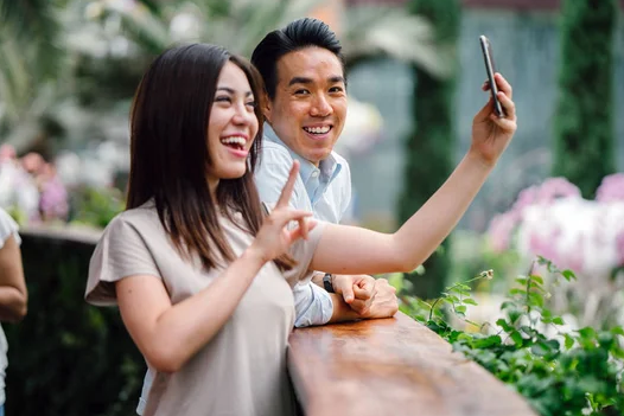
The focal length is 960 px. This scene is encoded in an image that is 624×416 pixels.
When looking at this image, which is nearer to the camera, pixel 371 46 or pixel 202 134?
pixel 202 134

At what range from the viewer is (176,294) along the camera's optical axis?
203 centimetres

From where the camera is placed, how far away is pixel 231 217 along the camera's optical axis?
2.29m

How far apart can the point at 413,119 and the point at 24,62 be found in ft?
34.4

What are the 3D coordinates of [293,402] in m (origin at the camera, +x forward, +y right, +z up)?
(2.20, -0.04, -0.45)

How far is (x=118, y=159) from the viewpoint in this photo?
2011 cm

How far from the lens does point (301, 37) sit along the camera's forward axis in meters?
2.76

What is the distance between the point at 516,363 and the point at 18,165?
20.5ft

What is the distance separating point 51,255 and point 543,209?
3.59 m

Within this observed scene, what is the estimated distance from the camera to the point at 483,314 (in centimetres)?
1007

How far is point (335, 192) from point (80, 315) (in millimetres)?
3326

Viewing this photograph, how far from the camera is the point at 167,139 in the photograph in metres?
2.16

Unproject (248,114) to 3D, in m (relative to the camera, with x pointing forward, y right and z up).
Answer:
(2.21, -0.15, 0.21)

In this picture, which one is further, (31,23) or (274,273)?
(31,23)

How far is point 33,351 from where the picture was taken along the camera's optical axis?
5.80 m

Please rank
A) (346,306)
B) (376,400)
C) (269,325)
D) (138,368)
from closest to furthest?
(376,400), (269,325), (346,306), (138,368)

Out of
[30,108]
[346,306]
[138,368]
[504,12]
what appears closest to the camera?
[346,306]

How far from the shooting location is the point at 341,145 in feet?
71.4

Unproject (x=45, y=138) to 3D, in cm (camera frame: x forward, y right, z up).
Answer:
(1998, -553, 145)

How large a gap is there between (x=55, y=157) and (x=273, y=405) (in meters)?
19.3

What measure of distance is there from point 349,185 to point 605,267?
424 cm

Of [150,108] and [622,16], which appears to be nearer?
[150,108]

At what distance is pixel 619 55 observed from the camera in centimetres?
3033
